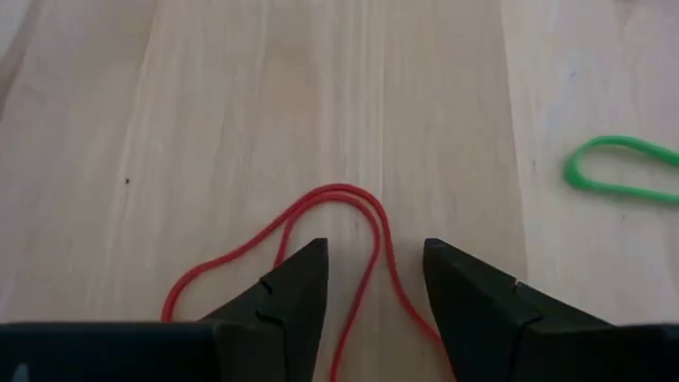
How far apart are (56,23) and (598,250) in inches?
8.46

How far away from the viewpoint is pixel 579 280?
10.8 cm

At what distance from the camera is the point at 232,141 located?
0.397 feet

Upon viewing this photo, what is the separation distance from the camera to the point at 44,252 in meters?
0.110

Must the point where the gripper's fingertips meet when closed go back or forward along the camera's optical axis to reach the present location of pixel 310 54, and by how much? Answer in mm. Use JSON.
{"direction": "forward", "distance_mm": 22}

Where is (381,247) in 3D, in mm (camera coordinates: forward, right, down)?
(110, 13, 17)

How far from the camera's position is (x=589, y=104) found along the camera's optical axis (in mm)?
125

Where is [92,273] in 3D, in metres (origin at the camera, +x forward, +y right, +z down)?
(0.108, -0.079, 0.025)

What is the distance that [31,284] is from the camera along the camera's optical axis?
4.21 inches

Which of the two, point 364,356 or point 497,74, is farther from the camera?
point 497,74

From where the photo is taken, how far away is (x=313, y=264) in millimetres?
84

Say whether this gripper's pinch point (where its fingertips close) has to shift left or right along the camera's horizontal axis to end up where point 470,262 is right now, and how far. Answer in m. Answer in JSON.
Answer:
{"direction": "right", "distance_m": 0.022}

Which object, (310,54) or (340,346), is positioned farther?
(310,54)

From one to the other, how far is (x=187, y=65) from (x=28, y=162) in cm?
6.4

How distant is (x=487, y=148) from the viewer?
12.0 centimetres

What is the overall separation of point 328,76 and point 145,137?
2.71 inches

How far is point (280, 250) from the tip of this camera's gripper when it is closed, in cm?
3.0

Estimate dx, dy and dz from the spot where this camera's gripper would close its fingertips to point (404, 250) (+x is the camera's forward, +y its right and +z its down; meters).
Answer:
(0.001, 0.010, 0.000)

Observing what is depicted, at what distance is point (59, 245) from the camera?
0.110 metres

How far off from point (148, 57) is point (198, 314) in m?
0.097

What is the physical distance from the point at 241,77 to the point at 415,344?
0.358 ft

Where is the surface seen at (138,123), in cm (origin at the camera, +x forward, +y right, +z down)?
(12.3, -7.3, -2.5)

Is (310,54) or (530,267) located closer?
(530,267)

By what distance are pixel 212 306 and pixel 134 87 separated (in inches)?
3.37

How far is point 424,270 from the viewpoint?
0.105m
